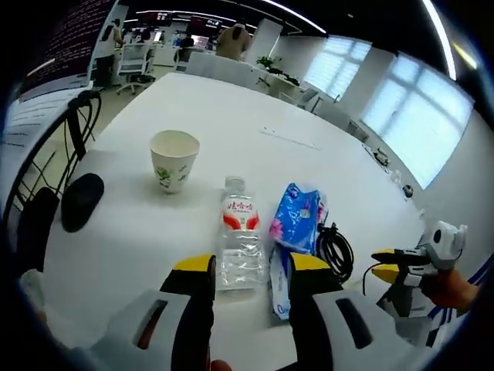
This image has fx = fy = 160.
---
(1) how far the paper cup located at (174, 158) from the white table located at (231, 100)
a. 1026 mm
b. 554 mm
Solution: b. 554 mm
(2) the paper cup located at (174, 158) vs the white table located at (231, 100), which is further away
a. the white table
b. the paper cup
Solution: a. the white table
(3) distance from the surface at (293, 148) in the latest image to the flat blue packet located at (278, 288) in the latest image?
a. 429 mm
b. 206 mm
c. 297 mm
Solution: a. 429 mm
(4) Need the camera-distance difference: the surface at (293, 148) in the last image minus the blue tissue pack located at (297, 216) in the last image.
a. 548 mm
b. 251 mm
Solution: b. 251 mm
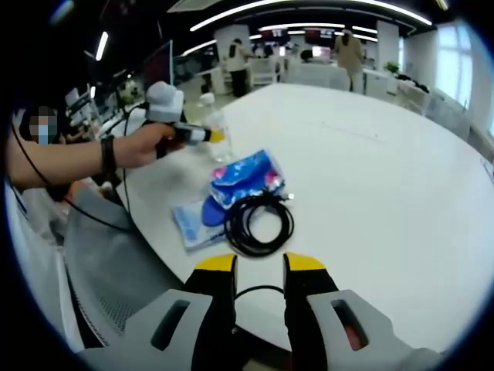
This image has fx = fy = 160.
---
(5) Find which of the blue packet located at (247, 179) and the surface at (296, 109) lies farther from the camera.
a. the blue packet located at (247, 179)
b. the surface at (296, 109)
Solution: b. the surface at (296, 109)
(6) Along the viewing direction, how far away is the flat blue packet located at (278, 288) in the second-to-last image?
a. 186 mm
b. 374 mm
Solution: a. 186 mm
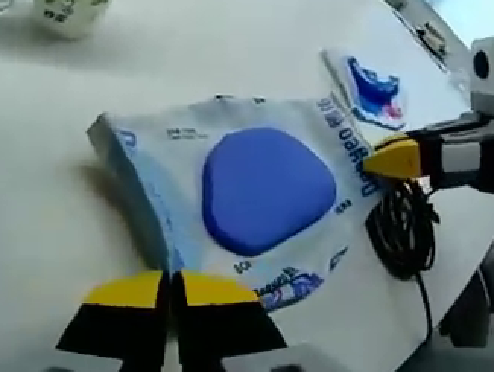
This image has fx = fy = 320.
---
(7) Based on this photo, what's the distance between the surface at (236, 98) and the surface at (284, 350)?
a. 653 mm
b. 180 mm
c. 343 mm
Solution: b. 180 mm
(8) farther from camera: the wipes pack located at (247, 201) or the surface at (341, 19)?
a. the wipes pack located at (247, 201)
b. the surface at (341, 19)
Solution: b. the surface at (341, 19)
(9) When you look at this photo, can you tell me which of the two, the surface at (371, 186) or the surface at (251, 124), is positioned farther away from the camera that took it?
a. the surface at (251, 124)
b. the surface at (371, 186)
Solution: b. the surface at (371, 186)
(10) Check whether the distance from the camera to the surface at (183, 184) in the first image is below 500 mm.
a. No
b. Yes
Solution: b. Yes
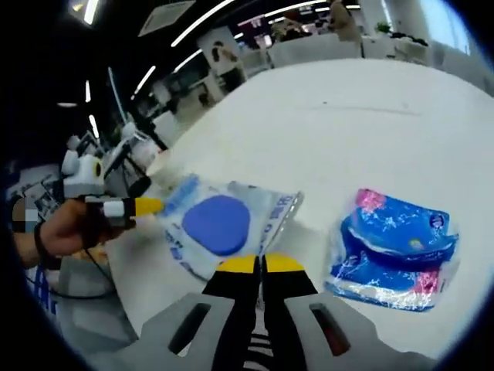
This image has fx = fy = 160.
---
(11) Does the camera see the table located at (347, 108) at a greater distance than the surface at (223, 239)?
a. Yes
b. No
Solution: a. Yes
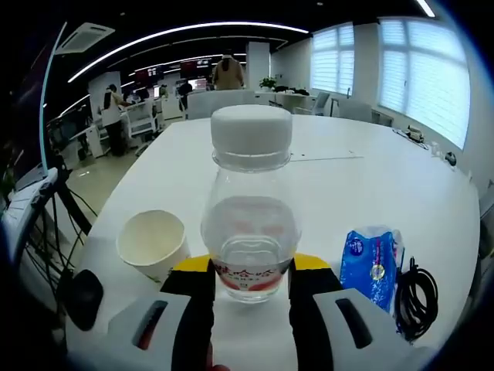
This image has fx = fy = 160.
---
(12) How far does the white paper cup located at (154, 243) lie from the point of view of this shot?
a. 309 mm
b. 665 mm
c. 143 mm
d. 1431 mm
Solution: c. 143 mm
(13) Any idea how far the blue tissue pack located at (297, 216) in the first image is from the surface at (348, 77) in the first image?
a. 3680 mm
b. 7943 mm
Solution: a. 3680 mm
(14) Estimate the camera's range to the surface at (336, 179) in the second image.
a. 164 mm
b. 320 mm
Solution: b. 320 mm
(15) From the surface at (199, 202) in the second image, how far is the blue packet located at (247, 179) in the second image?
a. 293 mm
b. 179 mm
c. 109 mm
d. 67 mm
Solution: c. 109 mm
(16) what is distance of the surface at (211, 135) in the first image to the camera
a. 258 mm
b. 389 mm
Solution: b. 389 mm
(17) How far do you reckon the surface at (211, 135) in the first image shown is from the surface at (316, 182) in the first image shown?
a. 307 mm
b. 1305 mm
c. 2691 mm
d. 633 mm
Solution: a. 307 mm
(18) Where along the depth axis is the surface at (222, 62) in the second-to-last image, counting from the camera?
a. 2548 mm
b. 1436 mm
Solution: a. 2548 mm
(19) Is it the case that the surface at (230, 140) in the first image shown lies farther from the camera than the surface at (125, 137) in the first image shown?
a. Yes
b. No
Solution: a. Yes
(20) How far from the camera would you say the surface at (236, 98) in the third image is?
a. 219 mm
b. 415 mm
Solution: a. 219 mm
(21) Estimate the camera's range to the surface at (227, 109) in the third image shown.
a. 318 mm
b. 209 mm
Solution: b. 209 mm
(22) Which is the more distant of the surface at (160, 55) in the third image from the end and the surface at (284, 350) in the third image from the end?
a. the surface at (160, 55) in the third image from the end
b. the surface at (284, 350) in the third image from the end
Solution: a. the surface at (160, 55) in the third image from the end
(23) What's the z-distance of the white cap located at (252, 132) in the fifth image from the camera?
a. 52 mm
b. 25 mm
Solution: a. 52 mm
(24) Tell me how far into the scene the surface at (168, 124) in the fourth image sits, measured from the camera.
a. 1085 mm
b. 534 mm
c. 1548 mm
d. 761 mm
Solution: c. 1548 mm
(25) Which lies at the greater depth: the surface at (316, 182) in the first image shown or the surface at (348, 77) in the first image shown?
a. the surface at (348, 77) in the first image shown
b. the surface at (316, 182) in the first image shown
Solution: a. the surface at (348, 77) in the first image shown
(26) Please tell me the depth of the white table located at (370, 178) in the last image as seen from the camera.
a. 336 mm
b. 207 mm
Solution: a. 336 mm
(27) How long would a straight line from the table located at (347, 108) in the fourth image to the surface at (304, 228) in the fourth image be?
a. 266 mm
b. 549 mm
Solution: a. 266 mm
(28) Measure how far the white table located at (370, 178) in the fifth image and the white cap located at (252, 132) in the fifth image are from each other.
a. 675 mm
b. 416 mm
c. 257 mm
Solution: b. 416 mm
